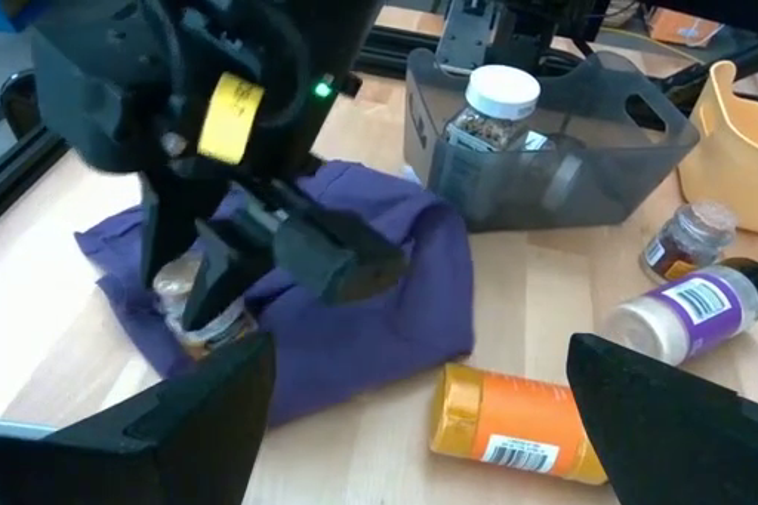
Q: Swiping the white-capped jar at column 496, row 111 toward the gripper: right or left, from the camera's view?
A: Left.
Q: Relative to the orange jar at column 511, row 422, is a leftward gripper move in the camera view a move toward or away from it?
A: Away from.
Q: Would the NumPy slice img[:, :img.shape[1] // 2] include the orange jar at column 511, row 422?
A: No.
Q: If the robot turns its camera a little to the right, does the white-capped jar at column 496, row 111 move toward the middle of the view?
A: Yes.
